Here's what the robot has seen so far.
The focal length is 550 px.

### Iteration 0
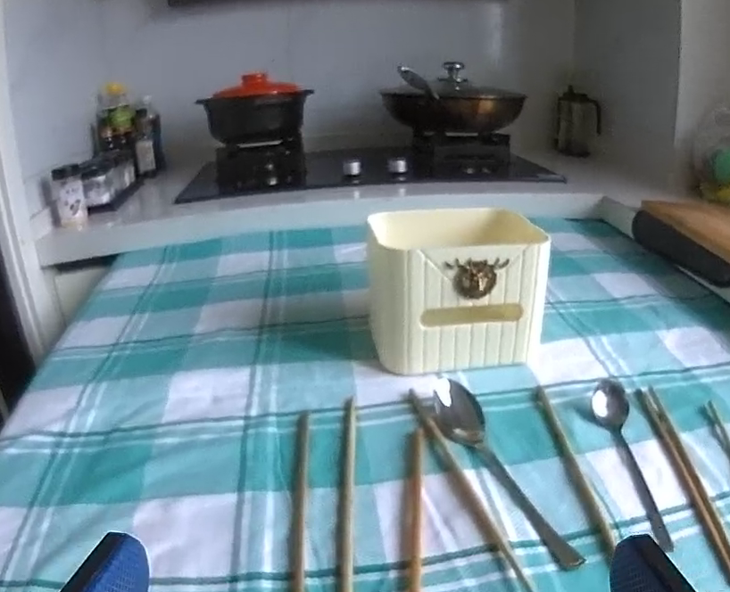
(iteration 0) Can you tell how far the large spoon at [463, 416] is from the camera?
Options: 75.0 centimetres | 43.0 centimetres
43.0 centimetres

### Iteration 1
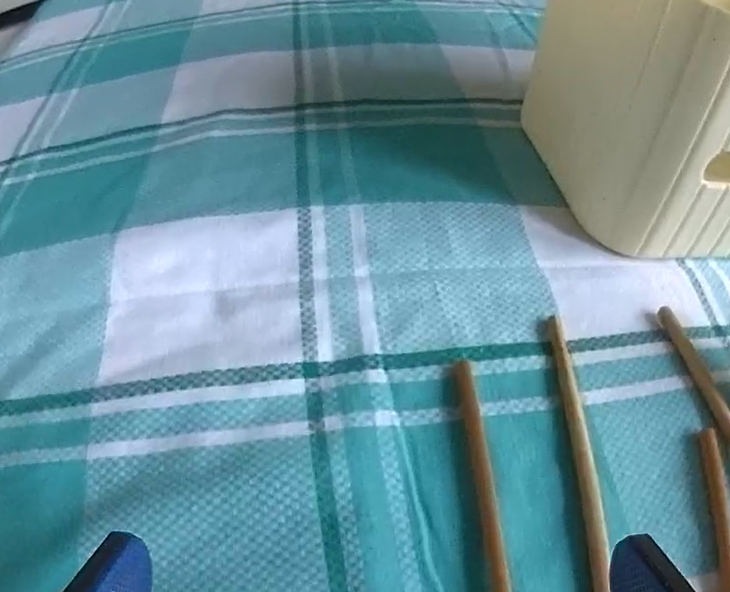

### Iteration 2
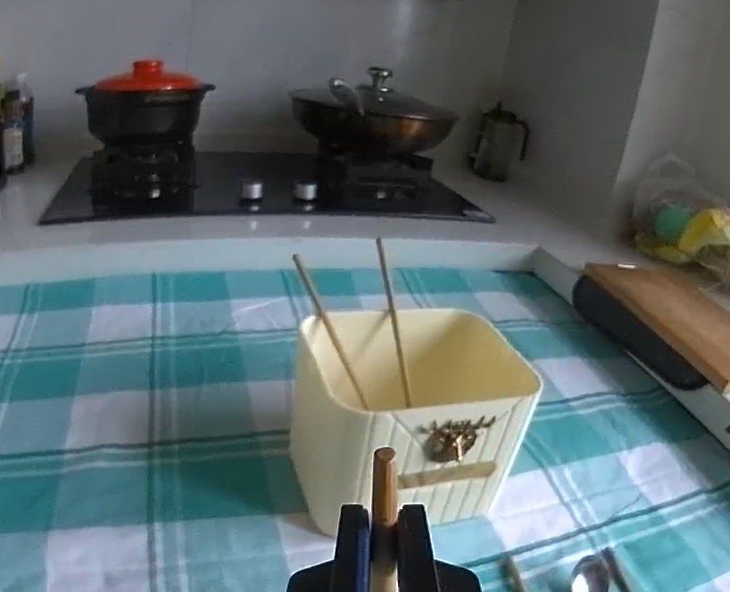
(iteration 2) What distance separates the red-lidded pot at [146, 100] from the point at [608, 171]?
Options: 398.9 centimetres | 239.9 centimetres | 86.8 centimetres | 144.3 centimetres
86.8 centimetres

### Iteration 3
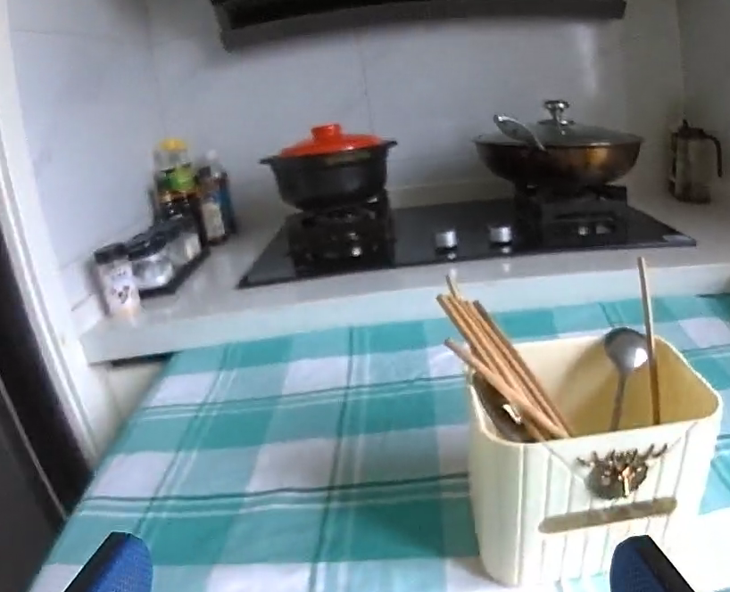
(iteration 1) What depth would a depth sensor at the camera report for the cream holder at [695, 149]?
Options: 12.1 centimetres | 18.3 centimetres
18.3 centimetres
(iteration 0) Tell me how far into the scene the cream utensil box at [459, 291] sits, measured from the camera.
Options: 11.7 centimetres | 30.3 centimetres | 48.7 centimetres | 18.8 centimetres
48.7 centimetres
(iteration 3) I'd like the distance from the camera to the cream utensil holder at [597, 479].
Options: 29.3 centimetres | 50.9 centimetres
29.3 centimetres
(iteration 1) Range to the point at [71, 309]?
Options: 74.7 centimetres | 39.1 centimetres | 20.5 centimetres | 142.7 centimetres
20.5 centimetres
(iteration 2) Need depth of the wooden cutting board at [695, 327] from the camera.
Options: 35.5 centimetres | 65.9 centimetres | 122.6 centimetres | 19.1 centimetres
65.9 centimetres
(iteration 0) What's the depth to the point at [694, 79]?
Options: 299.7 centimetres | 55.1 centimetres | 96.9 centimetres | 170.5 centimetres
96.9 centimetres
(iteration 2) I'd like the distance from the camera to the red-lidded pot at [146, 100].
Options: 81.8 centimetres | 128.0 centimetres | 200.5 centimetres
81.8 centimetres
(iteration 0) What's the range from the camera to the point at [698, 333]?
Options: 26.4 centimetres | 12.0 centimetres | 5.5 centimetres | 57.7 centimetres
57.7 centimetres
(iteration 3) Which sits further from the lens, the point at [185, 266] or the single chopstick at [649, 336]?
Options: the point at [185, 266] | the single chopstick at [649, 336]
the point at [185, 266]
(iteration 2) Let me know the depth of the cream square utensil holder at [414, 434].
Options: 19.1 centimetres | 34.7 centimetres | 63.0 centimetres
34.7 centimetres
